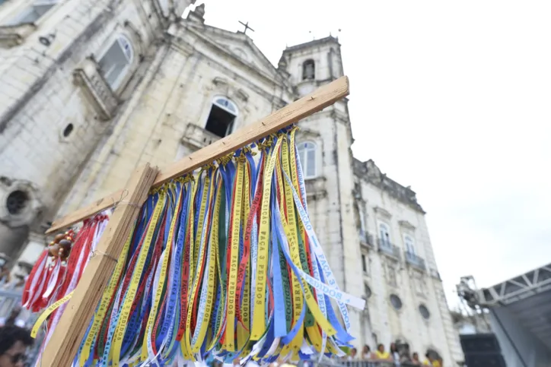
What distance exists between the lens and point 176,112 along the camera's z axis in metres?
10.6

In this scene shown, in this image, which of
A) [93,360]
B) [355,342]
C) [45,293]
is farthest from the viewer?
[355,342]

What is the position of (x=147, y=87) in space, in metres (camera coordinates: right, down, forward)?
(-4.51, -3.40, 10.49)

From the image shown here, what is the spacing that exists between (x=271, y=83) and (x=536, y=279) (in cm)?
1257

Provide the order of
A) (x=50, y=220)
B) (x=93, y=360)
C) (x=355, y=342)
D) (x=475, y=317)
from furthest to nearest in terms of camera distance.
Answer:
(x=475, y=317) > (x=355, y=342) > (x=50, y=220) > (x=93, y=360)

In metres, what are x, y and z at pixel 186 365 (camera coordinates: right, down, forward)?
(-0.68, 1.39, 2.28)

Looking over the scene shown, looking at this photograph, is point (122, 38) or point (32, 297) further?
point (122, 38)

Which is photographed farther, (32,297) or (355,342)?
(355,342)

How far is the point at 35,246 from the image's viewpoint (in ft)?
21.8

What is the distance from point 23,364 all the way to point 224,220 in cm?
327

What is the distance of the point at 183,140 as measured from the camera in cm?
1012

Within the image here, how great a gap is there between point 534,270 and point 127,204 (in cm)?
1170

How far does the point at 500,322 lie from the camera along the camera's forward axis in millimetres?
10125

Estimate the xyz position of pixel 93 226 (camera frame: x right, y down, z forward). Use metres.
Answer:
(-2.12, 0.50, 3.46)

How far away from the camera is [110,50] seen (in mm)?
9773

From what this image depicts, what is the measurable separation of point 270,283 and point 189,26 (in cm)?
1383

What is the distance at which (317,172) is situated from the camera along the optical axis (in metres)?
12.7

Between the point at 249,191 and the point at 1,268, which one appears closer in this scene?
the point at 249,191

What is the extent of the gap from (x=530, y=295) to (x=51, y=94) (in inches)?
579

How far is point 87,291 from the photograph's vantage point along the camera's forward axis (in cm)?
204

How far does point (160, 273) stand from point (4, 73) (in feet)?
23.4

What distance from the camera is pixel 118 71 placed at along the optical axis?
34.0 ft

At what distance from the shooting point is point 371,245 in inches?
721
